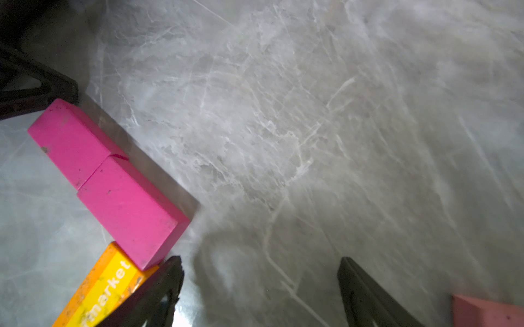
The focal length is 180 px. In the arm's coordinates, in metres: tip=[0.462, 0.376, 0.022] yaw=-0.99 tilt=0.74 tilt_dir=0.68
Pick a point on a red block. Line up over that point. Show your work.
Red block: pixel (475, 312)
Spot straight below the gripper: (262, 264)
Gap right in the image ≈ 0.094 m
Gap up in the image ≈ -0.013 m
Image right, in the arm's axes = (cos(yaw), sin(yaw)) = (cos(-0.99), sin(-0.99)) = (0.549, -0.836)
Image up, in the arm's axes = (-sin(yaw), cos(yaw)) = (0.836, 0.549)
Move = gap right * image right + gap up * image up = 0.094 * (0.549, -0.836) + (-0.013) * (0.836, 0.549) = (0.041, -0.086) m
New position = tip + move = (0.462, 0.376) + (0.041, -0.086) = (0.503, 0.290) m
Distance to move = sqrt(0.041^2 + (-0.086)^2) = 0.095 m
Lined up before moving (within 0.02 m)? 0.095 >= 0.02, so no
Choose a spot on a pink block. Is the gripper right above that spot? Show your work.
Pink block: pixel (146, 224)
Spot straight below the gripper: (262, 264)
Gap right in the image ≈ -0.062 m
Gap up in the image ≈ 0.020 m
Image right, in the arm's axes = (cos(yaw), sin(yaw)) = (cos(-0.99), sin(-0.99)) = (0.549, -0.836)
Image up, in the arm's axes = (-sin(yaw), cos(yaw)) = (0.836, 0.549)
Move = gap right * image right + gap up * image up = -0.062 * (0.549, -0.836) + 0.020 * (0.836, 0.549) = (-0.017, 0.063) m
New position = tip + move = (0.462, 0.376) + (-0.017, 0.063) = (0.445, 0.439) m
Distance to move = sqrt((-0.017)^2 + 0.063^2) = 0.065 m
Lined up (within 0.02 m)? 0.065 >= 0.02, so no
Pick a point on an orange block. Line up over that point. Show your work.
Orange block: pixel (115, 277)
Spot straight below the gripper: (262, 264)
Gap right in the image ≈ -0.076 m
Gap up in the image ≈ -0.004 m
Image right, in the arm's axes = (cos(yaw), sin(yaw)) = (cos(-0.99), sin(-0.99)) = (0.549, -0.836)
Image up, in the arm's axes = (-sin(yaw), cos(yaw)) = (0.836, 0.549)
Move = gap right * image right + gap up * image up = -0.076 * (0.549, -0.836) + (-0.004) * (0.836, 0.549) = (-0.045, 0.061) m
New position = tip + move = (0.462, 0.376) + (-0.045, 0.061) = (0.417, 0.437) m
Distance to move = sqrt((-0.045)^2 + 0.061^2) = 0.076 m
Lined up before moving (within 0.02 m)? 0.076 >= 0.02, so no
